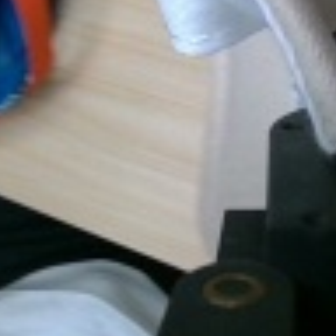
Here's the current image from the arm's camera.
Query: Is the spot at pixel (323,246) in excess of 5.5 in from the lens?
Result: No
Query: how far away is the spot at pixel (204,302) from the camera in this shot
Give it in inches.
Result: 2.8 in
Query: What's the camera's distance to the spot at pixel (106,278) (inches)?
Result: 18.8 in
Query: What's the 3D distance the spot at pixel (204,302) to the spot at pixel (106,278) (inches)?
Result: 16.2 in
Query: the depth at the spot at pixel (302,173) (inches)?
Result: 3.5 in
